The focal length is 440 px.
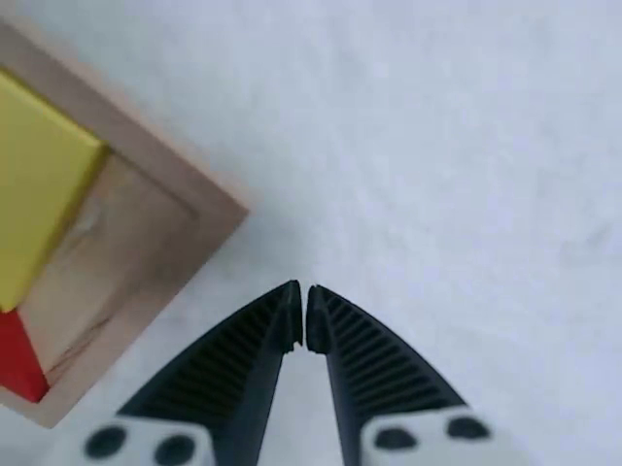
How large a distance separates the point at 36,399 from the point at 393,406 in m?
0.135

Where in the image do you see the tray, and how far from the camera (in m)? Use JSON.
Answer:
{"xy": [166, 208], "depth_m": 0.126}

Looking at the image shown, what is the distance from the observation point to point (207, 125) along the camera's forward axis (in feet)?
0.370

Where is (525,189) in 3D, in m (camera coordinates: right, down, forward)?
(0.055, -0.012, 0.119)

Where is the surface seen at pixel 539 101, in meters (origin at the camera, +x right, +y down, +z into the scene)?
(0.054, -0.032, 0.108)

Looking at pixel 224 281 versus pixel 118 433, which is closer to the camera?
pixel 118 433

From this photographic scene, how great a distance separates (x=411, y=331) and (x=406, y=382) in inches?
2.22

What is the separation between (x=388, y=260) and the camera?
13.1 centimetres

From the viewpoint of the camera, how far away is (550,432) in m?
0.166

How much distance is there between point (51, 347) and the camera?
0.151 meters

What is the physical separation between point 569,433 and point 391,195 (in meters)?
0.122

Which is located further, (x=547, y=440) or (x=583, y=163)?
(x=547, y=440)

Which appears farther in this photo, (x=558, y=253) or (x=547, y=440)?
(x=547, y=440)

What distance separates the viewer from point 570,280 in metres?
0.133

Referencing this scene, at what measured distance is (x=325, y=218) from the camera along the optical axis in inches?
4.92

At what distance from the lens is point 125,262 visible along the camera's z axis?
13.5 cm

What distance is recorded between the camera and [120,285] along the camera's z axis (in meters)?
0.139

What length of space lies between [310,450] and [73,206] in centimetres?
12.5
